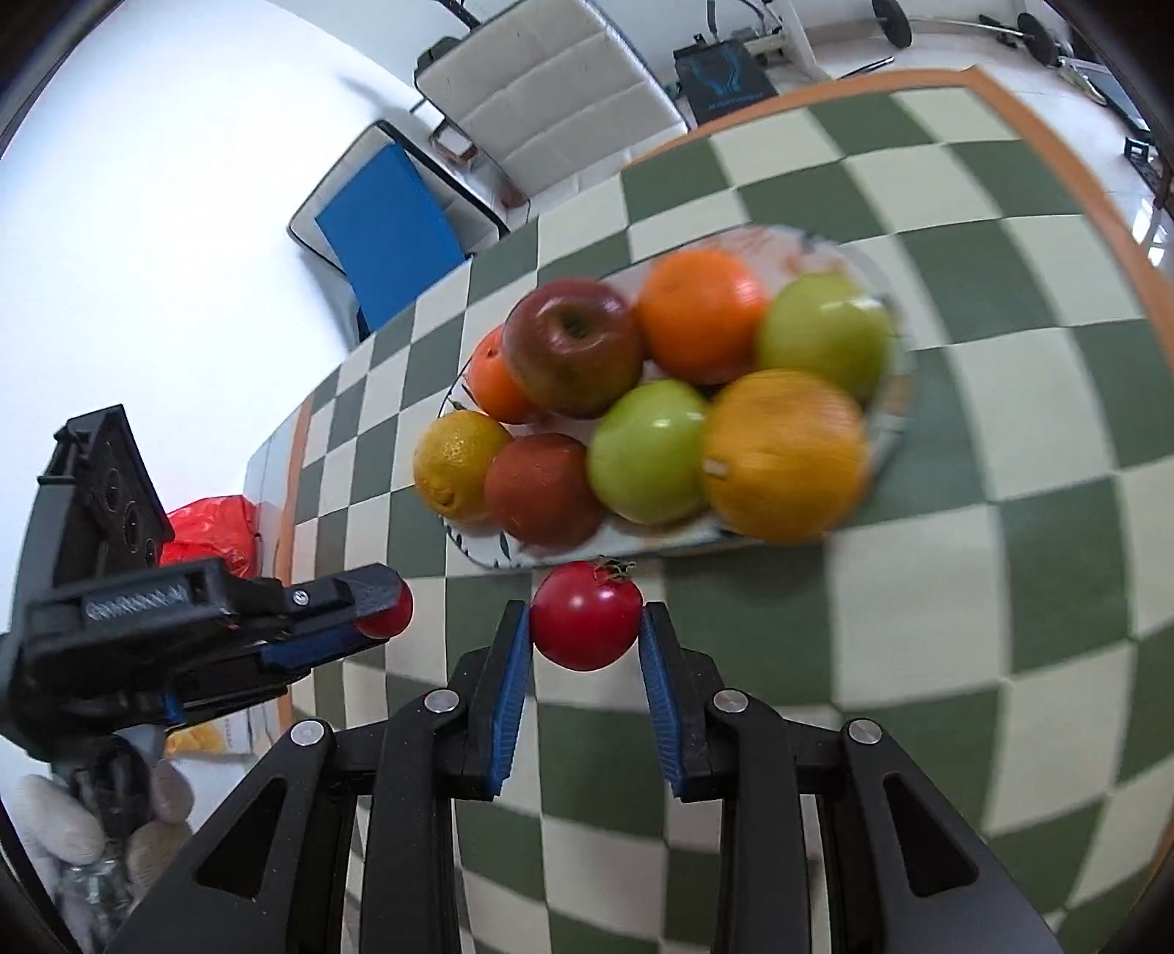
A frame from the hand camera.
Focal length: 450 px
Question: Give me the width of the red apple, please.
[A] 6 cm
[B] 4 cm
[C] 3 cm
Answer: [A] 6 cm

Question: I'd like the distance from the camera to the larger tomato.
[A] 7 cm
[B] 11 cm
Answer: [B] 11 cm

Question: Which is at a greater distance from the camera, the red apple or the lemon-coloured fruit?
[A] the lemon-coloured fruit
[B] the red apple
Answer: [A] the lemon-coloured fruit

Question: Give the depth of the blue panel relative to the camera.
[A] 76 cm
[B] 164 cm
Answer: [A] 76 cm

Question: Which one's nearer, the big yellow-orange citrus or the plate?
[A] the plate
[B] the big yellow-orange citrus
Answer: [B] the big yellow-orange citrus

